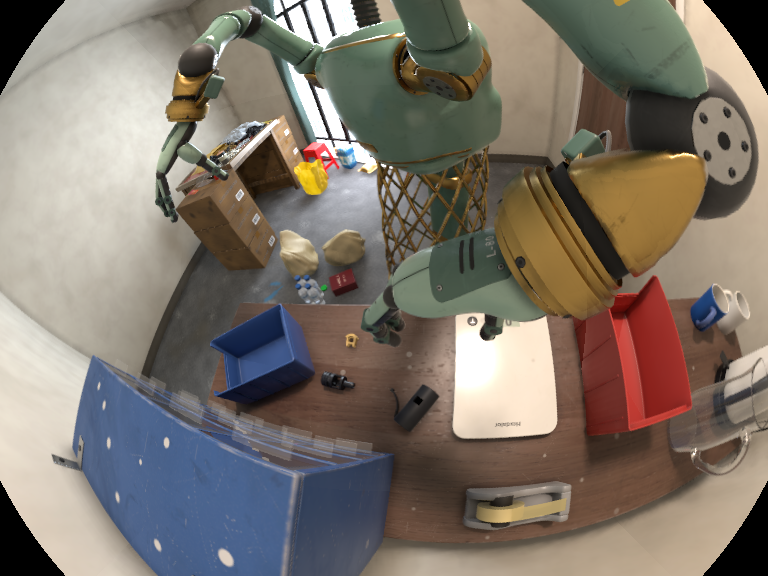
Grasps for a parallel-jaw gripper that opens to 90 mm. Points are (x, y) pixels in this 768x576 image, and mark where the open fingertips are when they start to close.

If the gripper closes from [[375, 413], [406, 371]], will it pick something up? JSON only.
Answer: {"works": false, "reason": "slips"}

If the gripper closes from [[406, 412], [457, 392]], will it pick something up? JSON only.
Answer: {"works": false, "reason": "finger_hits_object"}

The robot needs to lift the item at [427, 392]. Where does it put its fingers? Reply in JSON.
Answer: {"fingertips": [[391, 417], [443, 397]]}

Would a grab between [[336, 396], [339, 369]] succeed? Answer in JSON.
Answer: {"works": true}

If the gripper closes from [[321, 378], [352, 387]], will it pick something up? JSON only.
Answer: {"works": false, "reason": "blocked"}

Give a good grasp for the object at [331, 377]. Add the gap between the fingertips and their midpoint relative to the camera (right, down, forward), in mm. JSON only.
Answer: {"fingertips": [[337, 396], [343, 371]], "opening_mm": 46, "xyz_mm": [-76, 165, 423]}

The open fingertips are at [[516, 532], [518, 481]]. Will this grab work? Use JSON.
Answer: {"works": true}

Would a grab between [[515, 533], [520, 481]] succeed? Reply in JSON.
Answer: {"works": true}

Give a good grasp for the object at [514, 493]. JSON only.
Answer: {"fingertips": [[515, 531], [521, 484]]}

